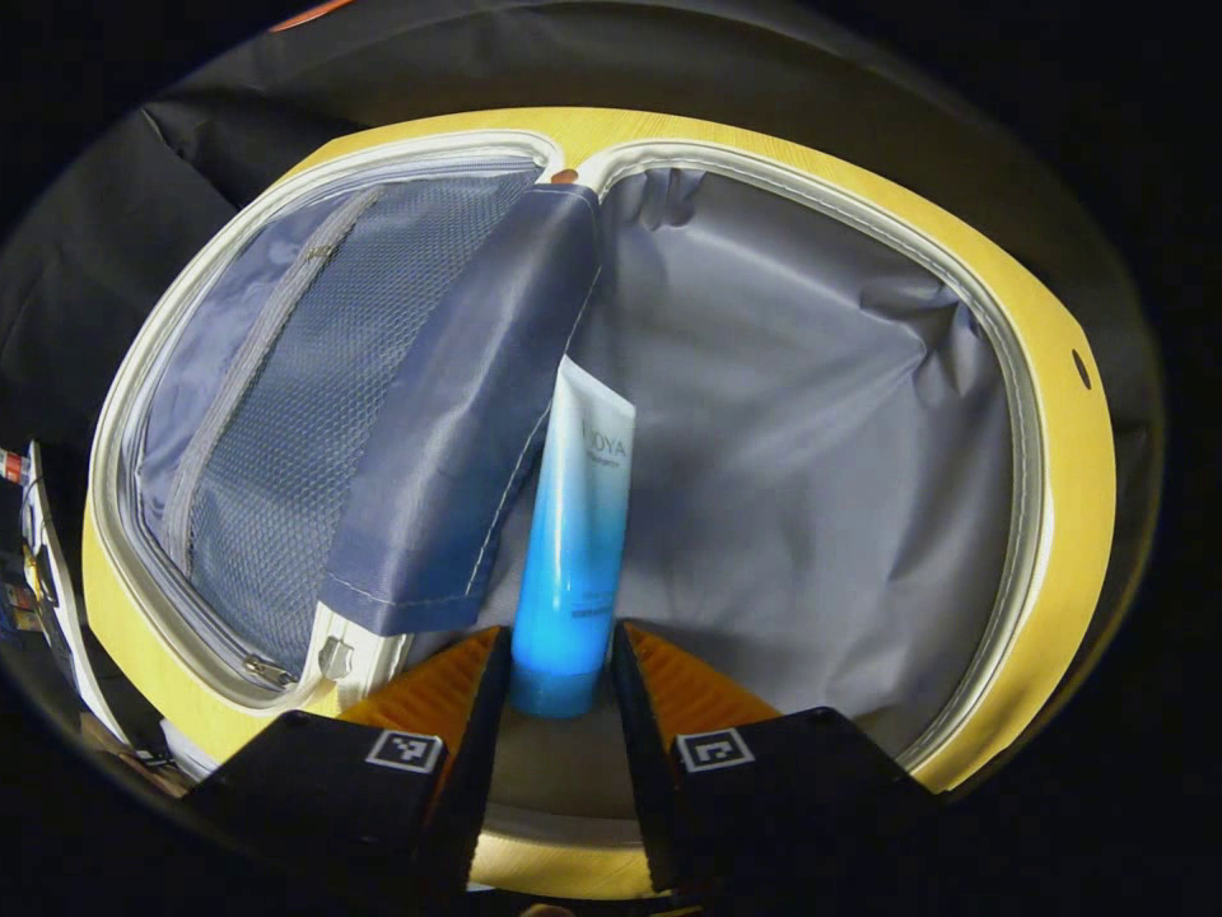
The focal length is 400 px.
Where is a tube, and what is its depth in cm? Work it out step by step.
Position in the image: (579, 511)
Endpoints: (530, 533), (621, 548)
Size in pixels = √((621 - 530)² + (548 - 533)²) = 92 px
Real size ≈ 2.8 cm
Depth = focal length × real size / size in pixels = 400 × 2.8 / 92 = 12.2 cm
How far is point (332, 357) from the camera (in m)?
0.133
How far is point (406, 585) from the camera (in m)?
0.091
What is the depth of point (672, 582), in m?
0.140
